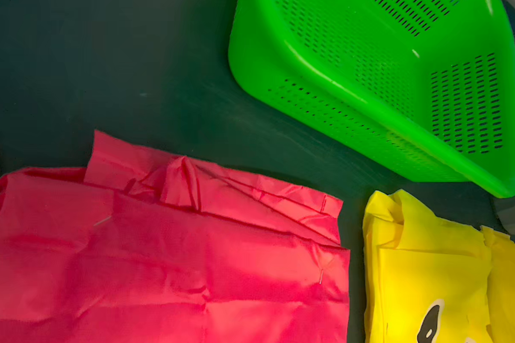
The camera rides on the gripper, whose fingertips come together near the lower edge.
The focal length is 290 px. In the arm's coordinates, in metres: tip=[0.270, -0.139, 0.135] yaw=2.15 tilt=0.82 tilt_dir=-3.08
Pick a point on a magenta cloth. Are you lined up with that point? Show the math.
Magenta cloth: pixel (170, 265)
Spot straight below the gripper: (153, 296)
Error right in the image: about 0.010 m
Error up in the image: about 0.017 m
Image right, in the arm's axes = (cos(yaw), sin(yaw)) = (cos(2.15), sin(2.15)) = (-0.547, 0.837)
Image up, in the arm's axes = (-sin(yaw), cos(yaw)) = (-0.837, -0.547)
Move = error right * image right + error up * image up = 0.010 * (-0.547, 0.837) + 0.017 * (-0.837, -0.547) = (-0.020, -0.001) m
Goal = tip + move = (0.270, -0.139) + (-0.020, -0.001) = (0.250, -0.140) m
Distance to move = sqrt((-0.020)^2 + (-0.001)^2) = 0.02002 m
Lined up (within 0.02 m)? 0.02002 >= 0.02, so no
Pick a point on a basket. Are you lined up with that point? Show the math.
Basket: pixel (372, 40)
Spot straight below the gripper: (153, 296)
Error right in the image: about 0.265 m
Error up in the image: about 0.263 m
Image right, in the arm's axes = (cos(yaw), sin(yaw)) = (cos(2.15), sin(2.15)) = (-0.547, 0.837)
Image up, in the arm's axes = (-sin(yaw), cos(yaw)) = (-0.837, -0.547)
Move = error right * image right + error up * image up = 0.265 * (-0.547, 0.837) + 0.263 * (-0.837, -0.547) = (-0.365, 0.078) m
Goal = tip + move = (0.270, -0.139) + (-0.365, 0.078) = (-0.095, -0.061) m
Distance to move = sqrt((-0.365)^2 + 0.078^2) = 0.373 m
Lined up (within 0.02 m)? 0.373 >= 0.02, so no
